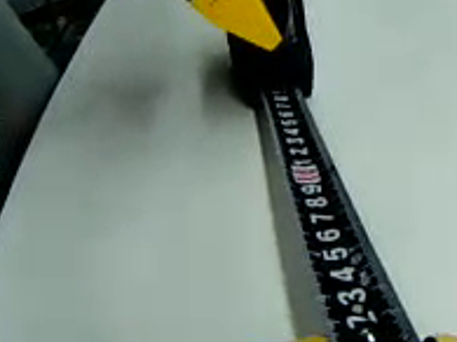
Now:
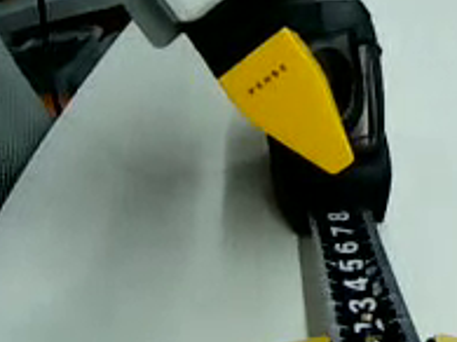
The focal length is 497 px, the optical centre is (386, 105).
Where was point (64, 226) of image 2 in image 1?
[85, 135]
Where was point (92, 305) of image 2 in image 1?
[115, 173]
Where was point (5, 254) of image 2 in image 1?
[41, 161]
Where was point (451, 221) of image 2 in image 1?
[360, 93]
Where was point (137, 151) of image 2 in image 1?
[132, 82]
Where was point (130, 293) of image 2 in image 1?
[141, 161]
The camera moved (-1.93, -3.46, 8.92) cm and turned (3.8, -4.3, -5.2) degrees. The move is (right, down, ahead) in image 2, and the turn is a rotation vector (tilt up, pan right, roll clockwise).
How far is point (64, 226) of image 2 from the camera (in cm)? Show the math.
Same point in image 1: (85, 135)
Lens distortion: too large to triangulate
Estimated depth ≈ 18.7 cm
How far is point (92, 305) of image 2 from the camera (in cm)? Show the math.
Same point in image 1: (115, 173)
Lens distortion: too large to triangulate
Estimated depth ≈ 14.8 cm
